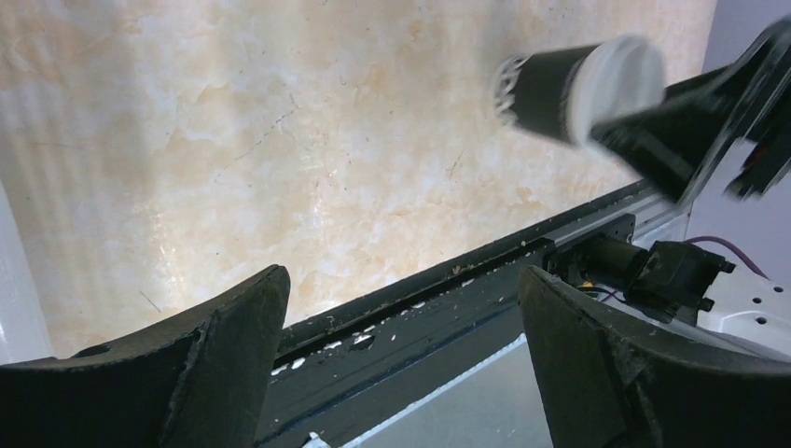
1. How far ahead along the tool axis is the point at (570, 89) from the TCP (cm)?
17.7
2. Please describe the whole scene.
The camera looks down at a beige, marble-patterned surface with a dark edge, and two black gripper fingers show at the bottom. At the upper right, a blurred black mechanical part is next to a black and white object. Below it, past the edge of the surface, are dark machinery, a white part and some thin cables.
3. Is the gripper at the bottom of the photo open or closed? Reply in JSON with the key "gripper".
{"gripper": "open"}
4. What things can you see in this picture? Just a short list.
Marbled beige surface, black gripper fingers, blurry black-and-white object, dark machinery, cables
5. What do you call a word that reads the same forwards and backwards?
A palindrome
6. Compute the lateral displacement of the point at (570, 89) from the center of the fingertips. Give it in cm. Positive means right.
+12.0
